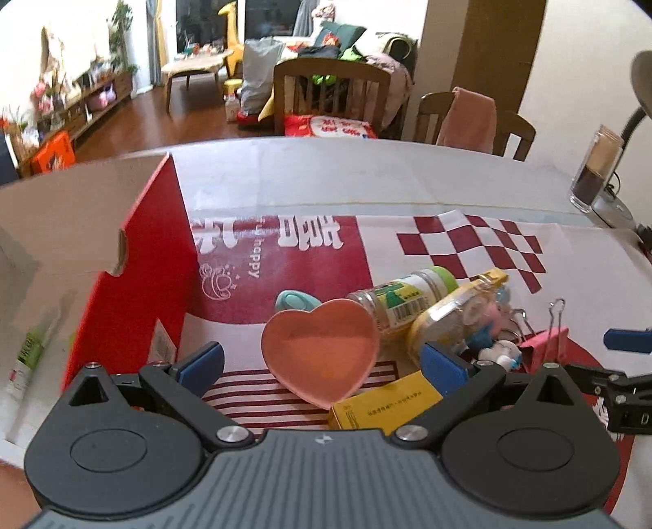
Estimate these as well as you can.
spatial distance point (578, 199) to point (226, 29) (centimeters):
475.2
closer one (point (238, 135), point (289, 17)):
point (238, 135)
point (289, 17) to point (255, 278) straight line (centimeters):
481.4
point (479, 204) depth from viewpoint (centimeters):
37.8
lens-to-point (255, 278) distance (centimeters):
25.9
distance from point (238, 135) to point (478, 320) (centimeters):
236.0
point (226, 29)/point (578, 199) farther from lens:
point (226, 29)
